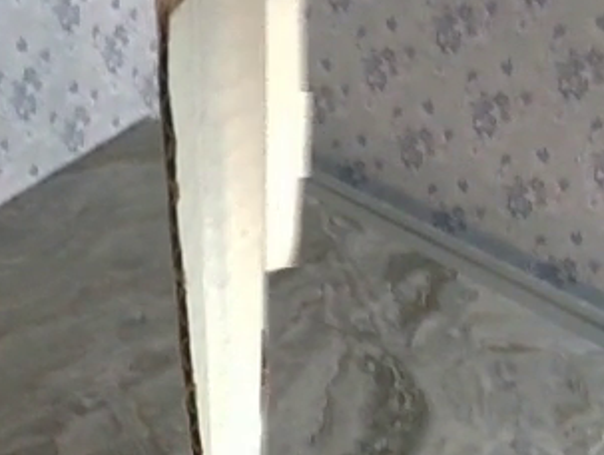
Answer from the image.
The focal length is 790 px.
What's the z-distance of point (323, 114) from the camera? A rough figure will do.

34 inches.

how far is it point (475, 36) to point (395, 244)
A rough figure will do.

8 inches.

Pick the nearer of point (395, 244) and point (325, 152).

Point (395, 244).

Tell me if point (475, 36) is beyond 61 inches from the camera. Write 1 for yes and 0 for no.

0

What's the camera depth reading for point (22, 226)? A rough figure will do.

27 inches.

From this vantage point, how far off is point (401, 114)? A rough figure will do.

32 inches.

